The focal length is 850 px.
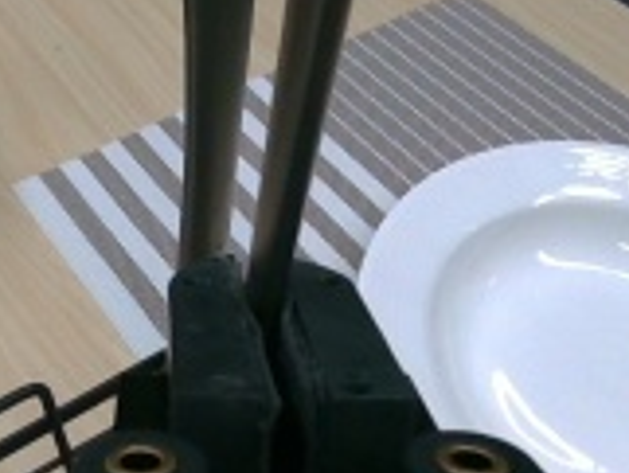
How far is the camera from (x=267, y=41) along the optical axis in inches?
19.25

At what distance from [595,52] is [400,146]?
141mm

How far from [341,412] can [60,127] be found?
385mm

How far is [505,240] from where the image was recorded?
38.5 cm

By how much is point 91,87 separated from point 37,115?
0.113ft

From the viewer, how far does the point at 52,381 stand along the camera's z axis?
0.335 metres

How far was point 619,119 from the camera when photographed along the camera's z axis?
1.553ft

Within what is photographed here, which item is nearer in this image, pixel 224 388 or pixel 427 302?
pixel 224 388

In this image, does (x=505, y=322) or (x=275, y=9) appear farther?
(x=275, y=9)

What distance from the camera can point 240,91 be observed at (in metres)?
0.166

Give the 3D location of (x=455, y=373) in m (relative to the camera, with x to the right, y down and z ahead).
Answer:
(0.054, 0.054, 0.345)

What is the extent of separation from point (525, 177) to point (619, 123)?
10.7 cm

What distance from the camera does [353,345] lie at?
8.4 cm

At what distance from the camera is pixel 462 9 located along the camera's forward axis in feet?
1.718

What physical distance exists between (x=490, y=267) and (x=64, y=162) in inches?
8.16

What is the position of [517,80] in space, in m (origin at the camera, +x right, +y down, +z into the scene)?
(0.107, -0.084, 0.486)

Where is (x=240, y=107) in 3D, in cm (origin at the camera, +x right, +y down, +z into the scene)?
(-1.5, -2.5, 16.8)

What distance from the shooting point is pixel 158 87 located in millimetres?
454

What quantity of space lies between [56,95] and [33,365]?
168mm

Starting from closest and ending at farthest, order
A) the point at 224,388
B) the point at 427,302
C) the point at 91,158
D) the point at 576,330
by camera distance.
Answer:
the point at 224,388
the point at 427,302
the point at 576,330
the point at 91,158

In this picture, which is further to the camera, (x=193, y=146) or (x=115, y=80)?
(x=115, y=80)

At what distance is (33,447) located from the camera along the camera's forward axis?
0.315 metres

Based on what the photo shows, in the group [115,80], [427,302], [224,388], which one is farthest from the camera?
[115,80]
